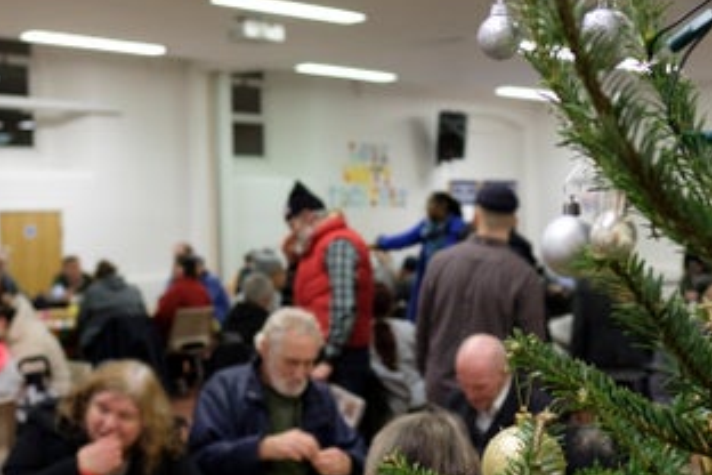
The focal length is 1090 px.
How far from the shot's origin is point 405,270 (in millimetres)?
11531

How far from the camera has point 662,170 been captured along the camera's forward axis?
0.65 meters

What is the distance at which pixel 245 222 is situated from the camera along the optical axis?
1400cm

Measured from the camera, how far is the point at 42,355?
6.40 metres

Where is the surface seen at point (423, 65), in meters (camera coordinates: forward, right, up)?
(12.78, 0.80, 1.97)

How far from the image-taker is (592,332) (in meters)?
5.44

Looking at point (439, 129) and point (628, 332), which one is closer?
point (628, 332)

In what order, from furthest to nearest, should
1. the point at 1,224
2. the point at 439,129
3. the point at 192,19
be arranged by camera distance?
the point at 439,129
the point at 1,224
the point at 192,19

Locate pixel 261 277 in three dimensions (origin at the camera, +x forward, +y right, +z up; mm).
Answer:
(7764, -657, -289)

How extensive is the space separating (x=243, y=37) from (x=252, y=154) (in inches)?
182

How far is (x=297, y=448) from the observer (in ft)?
12.4

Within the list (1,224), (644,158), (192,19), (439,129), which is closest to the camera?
(644,158)

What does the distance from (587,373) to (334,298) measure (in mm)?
4763

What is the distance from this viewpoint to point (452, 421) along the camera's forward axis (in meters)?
2.33

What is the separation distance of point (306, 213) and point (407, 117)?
10033 millimetres

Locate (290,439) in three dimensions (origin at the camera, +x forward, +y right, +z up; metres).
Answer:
(3.79, -0.22, -0.71)

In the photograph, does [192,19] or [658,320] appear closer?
[658,320]

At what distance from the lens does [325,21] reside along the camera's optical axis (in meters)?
9.78

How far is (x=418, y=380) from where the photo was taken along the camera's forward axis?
5490 mm

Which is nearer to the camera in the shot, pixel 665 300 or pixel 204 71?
pixel 665 300

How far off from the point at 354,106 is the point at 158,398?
11.9 meters

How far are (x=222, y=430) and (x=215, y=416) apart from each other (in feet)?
0.19

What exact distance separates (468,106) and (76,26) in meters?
7.87
